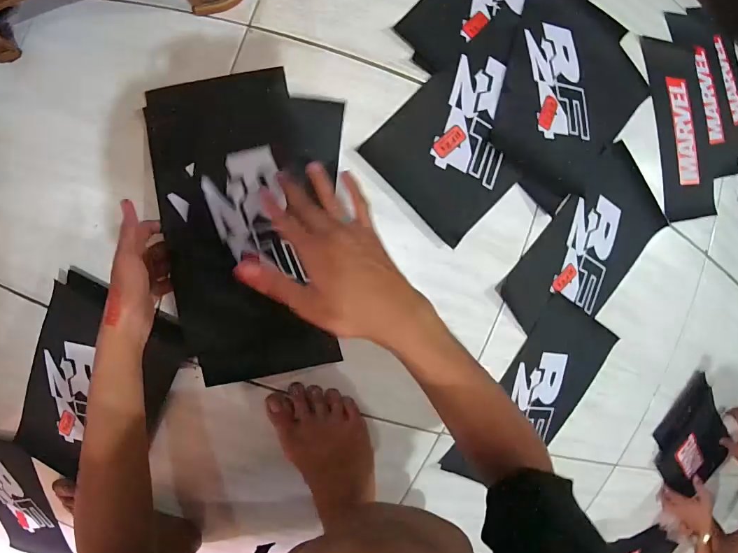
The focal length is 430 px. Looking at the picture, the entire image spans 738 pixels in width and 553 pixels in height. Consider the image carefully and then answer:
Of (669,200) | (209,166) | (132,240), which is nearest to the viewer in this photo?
(132,240)

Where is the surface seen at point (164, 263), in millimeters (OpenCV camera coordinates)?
(-217, -14, 425)

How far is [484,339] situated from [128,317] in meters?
0.414

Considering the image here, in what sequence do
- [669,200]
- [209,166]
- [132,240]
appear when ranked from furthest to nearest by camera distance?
1. [669,200]
2. [209,166]
3. [132,240]

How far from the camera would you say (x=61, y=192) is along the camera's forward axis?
1.329ft

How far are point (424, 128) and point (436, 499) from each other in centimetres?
49.7

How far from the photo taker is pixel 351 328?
1.126 ft

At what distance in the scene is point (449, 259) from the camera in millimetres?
501

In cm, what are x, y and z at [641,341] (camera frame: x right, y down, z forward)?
(44.8, 10.2, 59.0)

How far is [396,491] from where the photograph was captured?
0.559 meters

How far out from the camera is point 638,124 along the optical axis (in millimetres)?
507

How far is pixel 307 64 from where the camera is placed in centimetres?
43.0

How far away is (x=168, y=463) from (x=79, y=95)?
484mm

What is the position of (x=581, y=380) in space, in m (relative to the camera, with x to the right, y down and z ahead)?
(0.324, 0.152, 0.576)

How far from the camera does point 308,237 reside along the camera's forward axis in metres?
0.362

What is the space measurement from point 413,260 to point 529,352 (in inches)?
8.41

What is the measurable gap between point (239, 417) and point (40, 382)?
0.275 metres

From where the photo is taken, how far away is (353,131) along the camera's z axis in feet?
1.491

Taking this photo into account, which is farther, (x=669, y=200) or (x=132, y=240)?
(x=669, y=200)

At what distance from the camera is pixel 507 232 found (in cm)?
50.7

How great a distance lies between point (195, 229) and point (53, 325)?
224 mm

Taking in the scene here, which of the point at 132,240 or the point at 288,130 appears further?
the point at 288,130
